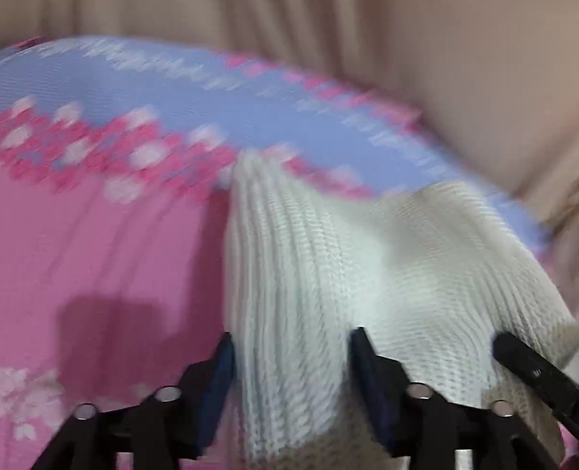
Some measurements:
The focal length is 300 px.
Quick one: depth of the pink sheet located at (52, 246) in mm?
Around 167 mm.
